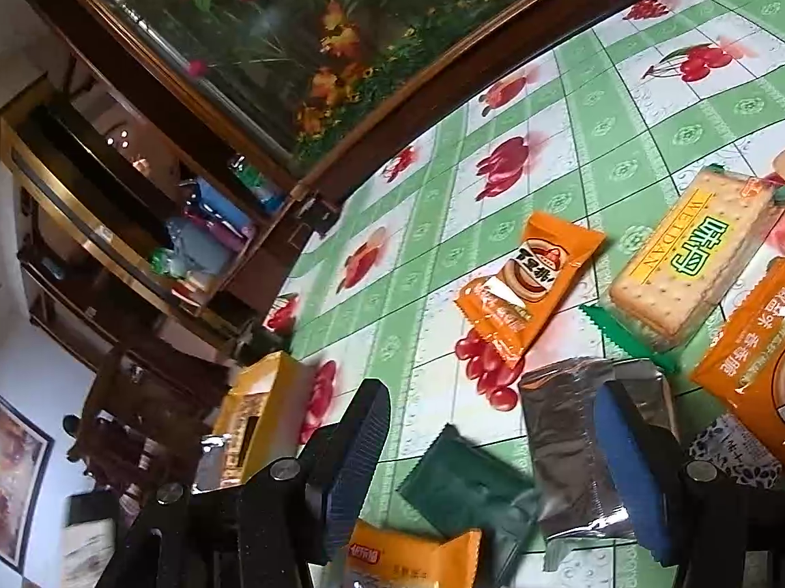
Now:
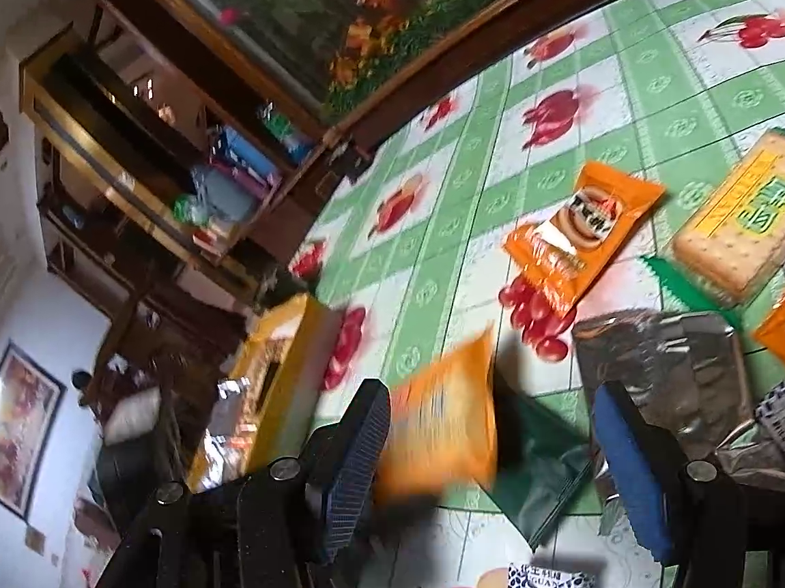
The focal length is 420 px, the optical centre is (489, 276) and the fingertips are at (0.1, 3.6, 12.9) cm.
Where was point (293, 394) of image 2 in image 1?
[269, 451]
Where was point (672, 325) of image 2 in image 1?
[606, 373]
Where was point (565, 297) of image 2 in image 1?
[513, 348]
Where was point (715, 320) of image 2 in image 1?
[646, 366]
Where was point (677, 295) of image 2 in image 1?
[616, 341]
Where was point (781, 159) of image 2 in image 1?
[715, 197]
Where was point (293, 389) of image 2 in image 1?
[269, 446]
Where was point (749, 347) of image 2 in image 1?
[683, 388]
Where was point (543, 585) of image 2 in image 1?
out of view
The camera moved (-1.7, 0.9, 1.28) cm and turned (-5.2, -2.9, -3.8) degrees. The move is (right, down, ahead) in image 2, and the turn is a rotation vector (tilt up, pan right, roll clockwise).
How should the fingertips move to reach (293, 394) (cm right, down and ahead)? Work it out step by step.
Match in image 1: (269, 451)
Lens distortion: too large to triangulate
Depth by eye: about 31.1 cm
Right of the camera: about -16.3 cm
Down from the camera: about 9.8 cm
From the fingertips = (right, down, depth) - fingertips = (-16.3, 9.8, 31.1) - (0.1, 3.6, 12.9) = (-16.4, 6.2, 18.2) cm
Is that point where the fingertips would close? no
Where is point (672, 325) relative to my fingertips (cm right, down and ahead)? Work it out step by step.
Match in image 1: (606, 373)
Lens distortion: too large to triangulate
Depth by eye: about 14.8 cm
Right of the camera: about 7.0 cm
Down from the camera: about 1.8 cm
From the fingertips = (right, down, depth) - fingertips = (7.0, 1.8, 14.8) - (0.1, 3.6, 12.9) = (6.9, -1.8, 1.9) cm
Is that point where the fingertips would close? no
